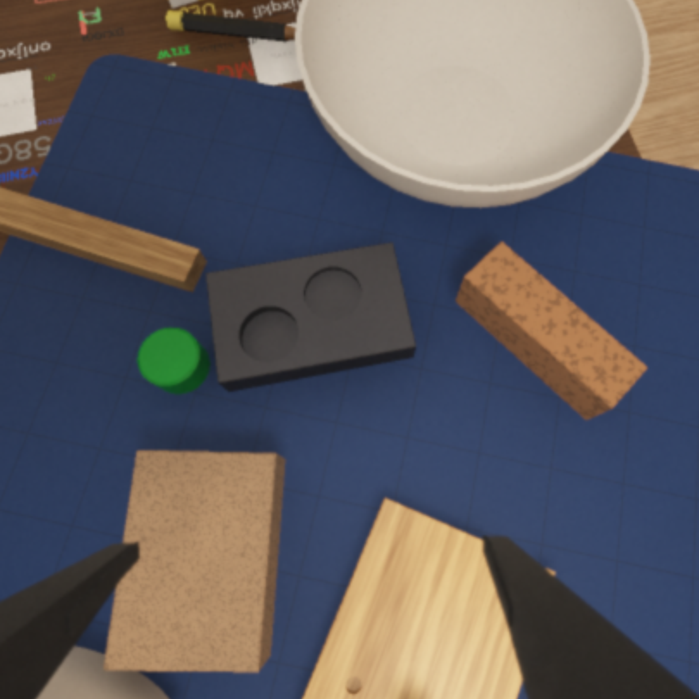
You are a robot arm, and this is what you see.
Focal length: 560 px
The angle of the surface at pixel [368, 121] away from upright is 57°.
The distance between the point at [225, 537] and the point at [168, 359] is 90mm.
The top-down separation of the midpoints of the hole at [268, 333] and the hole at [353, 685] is 165mm.
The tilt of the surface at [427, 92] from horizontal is 0°.
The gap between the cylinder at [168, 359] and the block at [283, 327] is 7mm.
